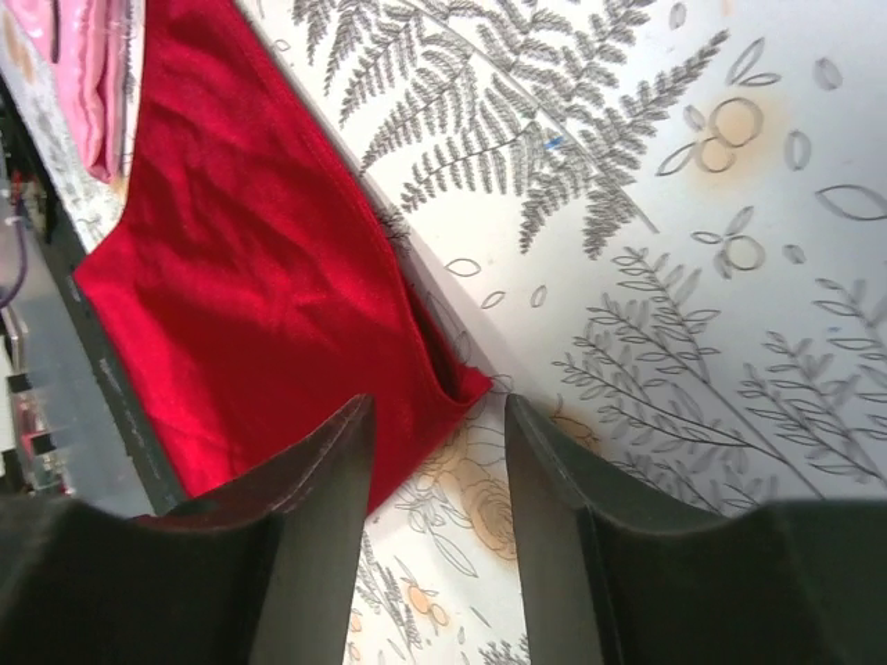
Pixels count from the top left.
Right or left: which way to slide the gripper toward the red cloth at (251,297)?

Left

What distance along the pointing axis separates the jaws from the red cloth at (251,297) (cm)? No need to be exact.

Approx. 8 cm

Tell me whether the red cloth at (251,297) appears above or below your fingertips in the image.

Above

